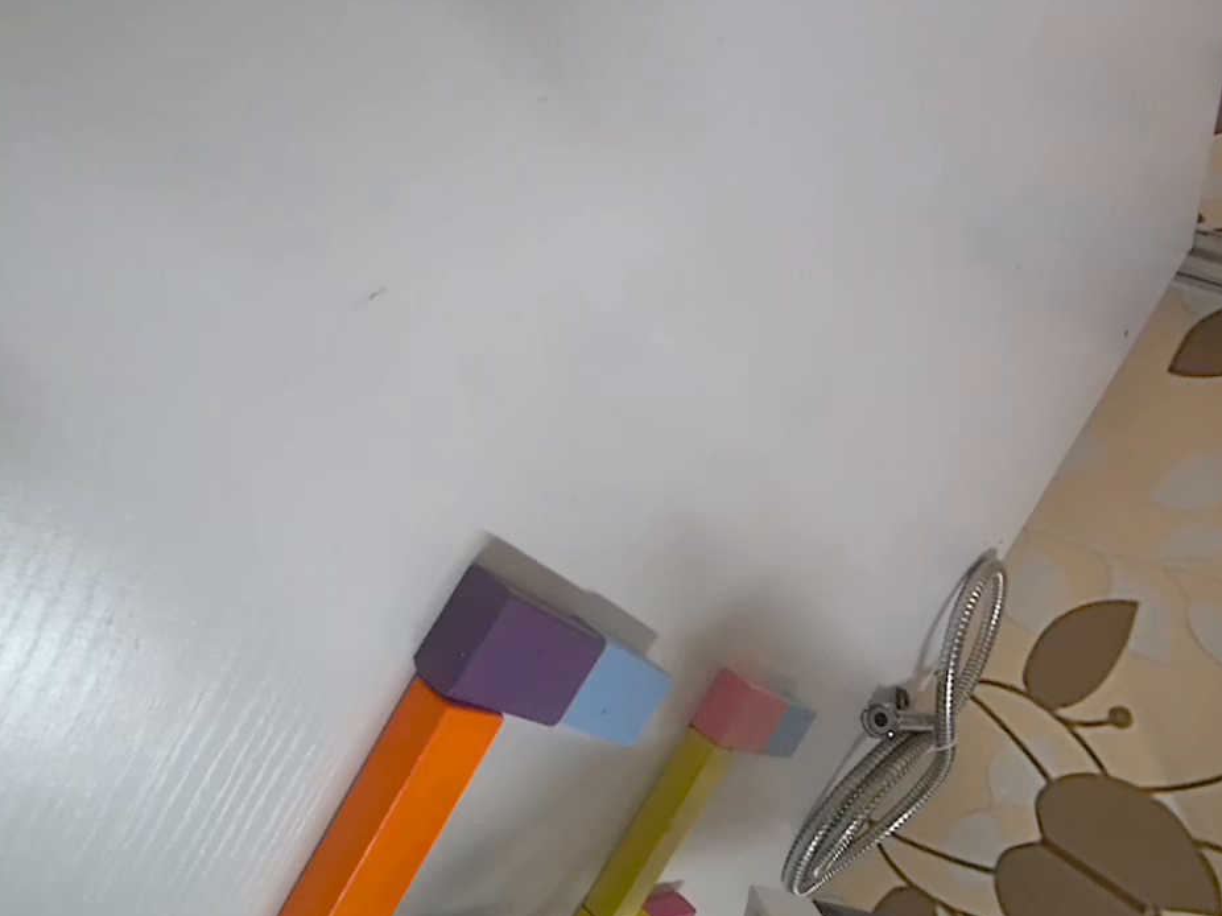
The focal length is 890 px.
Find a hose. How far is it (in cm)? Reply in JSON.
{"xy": [904, 767], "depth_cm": 64.2}
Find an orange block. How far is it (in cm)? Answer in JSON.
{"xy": [437, 734], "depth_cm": 22.6}
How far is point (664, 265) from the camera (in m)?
0.227
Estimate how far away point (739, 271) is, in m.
0.253
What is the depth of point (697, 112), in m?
0.210
